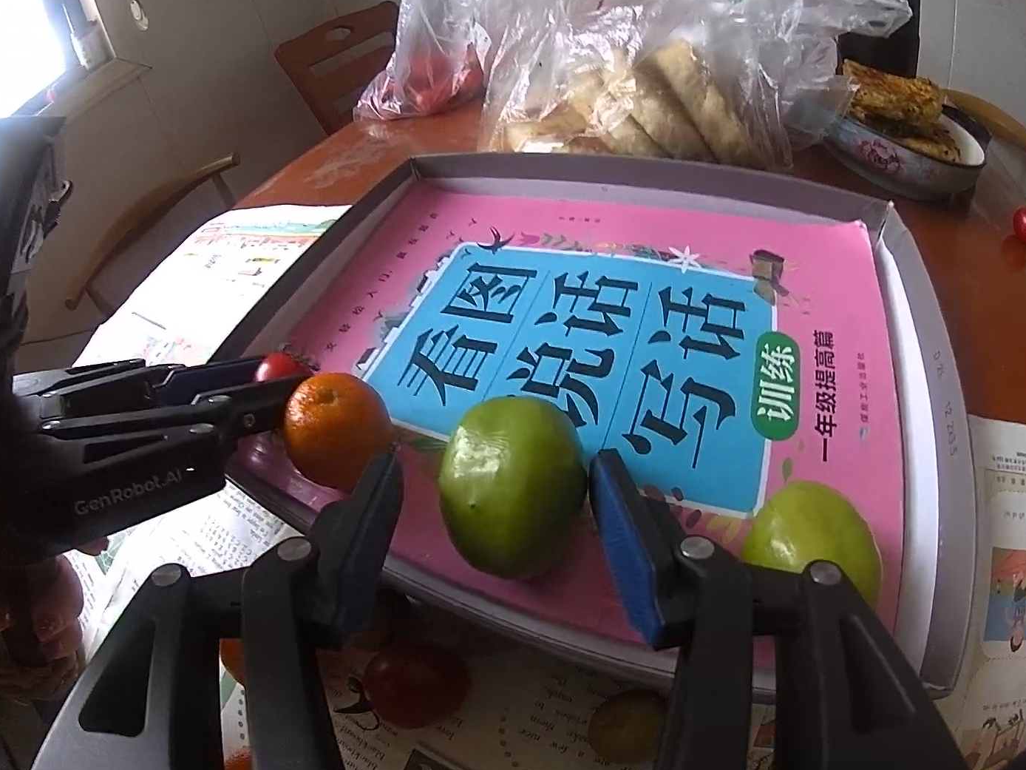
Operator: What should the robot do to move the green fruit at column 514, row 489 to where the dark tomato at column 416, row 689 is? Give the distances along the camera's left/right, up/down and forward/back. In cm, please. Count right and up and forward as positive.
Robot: -2.6, -5.8, -1.4
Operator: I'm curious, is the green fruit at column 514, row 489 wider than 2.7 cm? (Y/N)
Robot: Y
